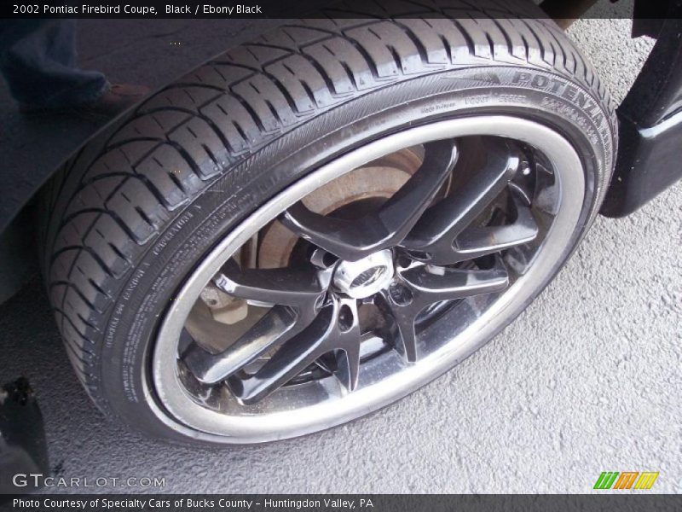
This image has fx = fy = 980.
**Which object is physically larger, the chrome alloy wheel at pixel (369, 283) or the wheel center cap at pixel (365, 275)?**
chrome alloy wheel

**Calculate the distance from the chrome alloy wheel at pixel (369, 283) to the brake rotor at pixel (341, 197). Answer in mm. Digits only.**
94

**From the camera, how far is the chrome alloy wheel at pixel (369, 283), in mm? Digits only.**
1026

